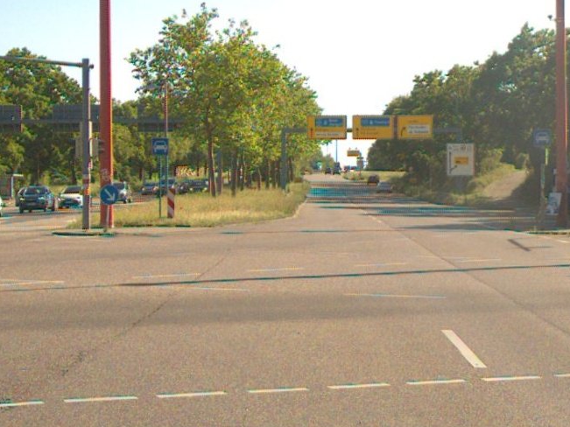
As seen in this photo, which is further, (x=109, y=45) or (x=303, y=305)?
(x=109, y=45)

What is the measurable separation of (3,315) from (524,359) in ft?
22.2

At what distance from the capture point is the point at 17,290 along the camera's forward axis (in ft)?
67.2

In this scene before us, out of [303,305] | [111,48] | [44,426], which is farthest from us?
[111,48]

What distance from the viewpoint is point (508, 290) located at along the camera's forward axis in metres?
20.8

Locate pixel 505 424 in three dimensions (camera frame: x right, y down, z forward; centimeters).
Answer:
(148, 135, 948)

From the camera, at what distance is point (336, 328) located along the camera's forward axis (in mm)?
15469

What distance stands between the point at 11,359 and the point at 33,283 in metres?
9.22

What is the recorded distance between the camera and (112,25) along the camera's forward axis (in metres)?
48.0

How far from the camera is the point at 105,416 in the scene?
31.6ft

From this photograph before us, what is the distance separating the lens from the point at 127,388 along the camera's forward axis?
11109 mm

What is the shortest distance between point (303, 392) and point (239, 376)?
95 centimetres

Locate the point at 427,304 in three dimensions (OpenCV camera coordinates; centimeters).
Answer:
(188, 114, 1866)

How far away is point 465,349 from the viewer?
1367 cm

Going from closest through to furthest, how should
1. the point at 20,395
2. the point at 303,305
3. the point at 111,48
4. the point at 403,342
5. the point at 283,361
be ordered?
the point at 20,395, the point at 283,361, the point at 403,342, the point at 303,305, the point at 111,48

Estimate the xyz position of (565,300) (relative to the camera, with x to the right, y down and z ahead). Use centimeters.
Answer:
(380, 112, 1909)

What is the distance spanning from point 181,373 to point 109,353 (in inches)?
60.3

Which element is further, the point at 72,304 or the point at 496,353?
the point at 72,304

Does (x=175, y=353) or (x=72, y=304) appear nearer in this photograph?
(x=175, y=353)

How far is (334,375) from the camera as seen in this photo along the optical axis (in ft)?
38.7

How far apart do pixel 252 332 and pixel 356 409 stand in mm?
5061

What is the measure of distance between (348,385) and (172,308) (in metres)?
6.77

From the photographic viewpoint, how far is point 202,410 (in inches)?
394
